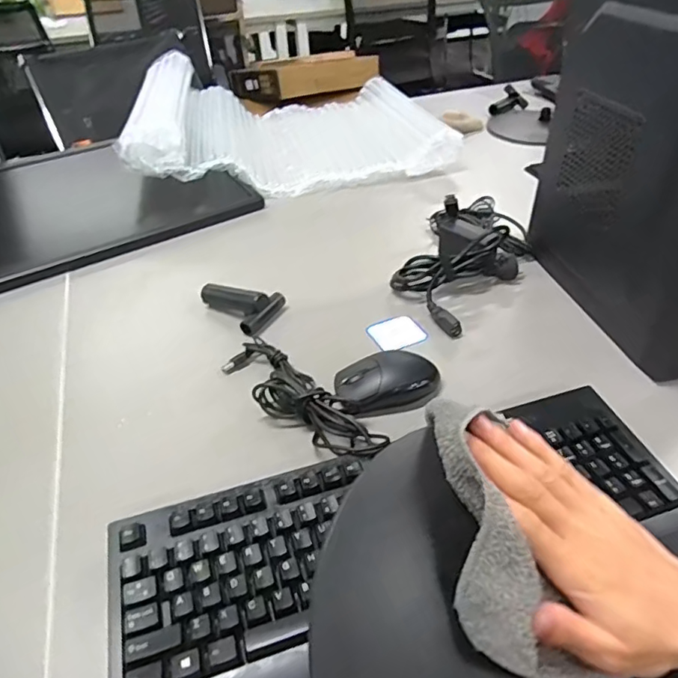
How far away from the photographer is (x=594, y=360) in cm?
60.2

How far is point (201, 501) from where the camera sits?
0.425 metres

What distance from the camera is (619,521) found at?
0.317 m

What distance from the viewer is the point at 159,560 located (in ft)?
1.256

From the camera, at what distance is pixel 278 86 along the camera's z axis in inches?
91.77

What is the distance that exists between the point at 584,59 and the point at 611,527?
49.4 centimetres

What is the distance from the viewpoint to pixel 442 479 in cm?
29.1

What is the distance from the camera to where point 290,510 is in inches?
16.17

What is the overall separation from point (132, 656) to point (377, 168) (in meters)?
0.846

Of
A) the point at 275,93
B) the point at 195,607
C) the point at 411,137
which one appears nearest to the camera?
the point at 195,607

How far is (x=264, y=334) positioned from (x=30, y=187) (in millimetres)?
741

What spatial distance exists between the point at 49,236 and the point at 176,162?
1.342 ft

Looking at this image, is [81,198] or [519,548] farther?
[81,198]

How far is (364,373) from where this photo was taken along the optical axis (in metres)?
0.530

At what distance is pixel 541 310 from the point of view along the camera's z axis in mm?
669

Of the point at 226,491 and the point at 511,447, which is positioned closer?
the point at 511,447

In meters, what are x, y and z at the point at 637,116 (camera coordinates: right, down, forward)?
(0.289, -0.216, 0.504)

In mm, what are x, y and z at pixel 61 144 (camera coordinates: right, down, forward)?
(-745, -524, 1396)

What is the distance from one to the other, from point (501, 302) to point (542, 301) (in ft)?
0.170

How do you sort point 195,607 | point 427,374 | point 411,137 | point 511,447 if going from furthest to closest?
point 411,137 > point 427,374 > point 195,607 > point 511,447

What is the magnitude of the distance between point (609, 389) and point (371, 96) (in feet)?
3.190

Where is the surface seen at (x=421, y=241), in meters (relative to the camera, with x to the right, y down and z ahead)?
(0.129, -0.152, 0.808)

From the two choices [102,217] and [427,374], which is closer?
[427,374]
